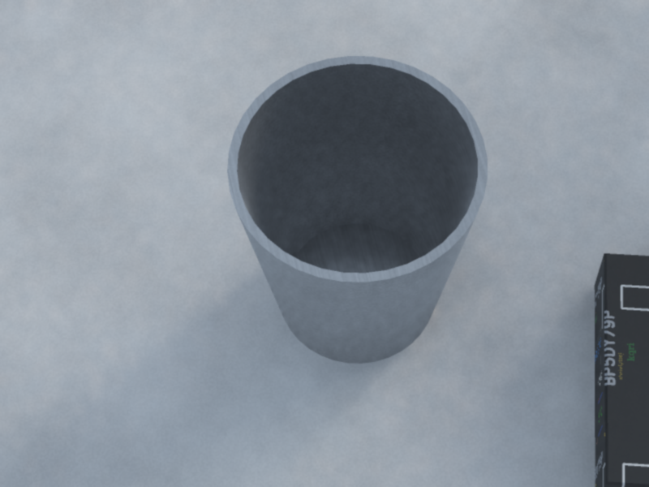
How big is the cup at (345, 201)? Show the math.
Actual span ≈ 7.7 cm
Opposite edges: (229, 149), (459, 252)
Span in pixels = √((459 - 229)² + (252 - 149)²) = 252 px
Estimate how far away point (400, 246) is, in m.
0.583
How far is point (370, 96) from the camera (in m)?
0.530
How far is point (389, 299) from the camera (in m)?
0.503
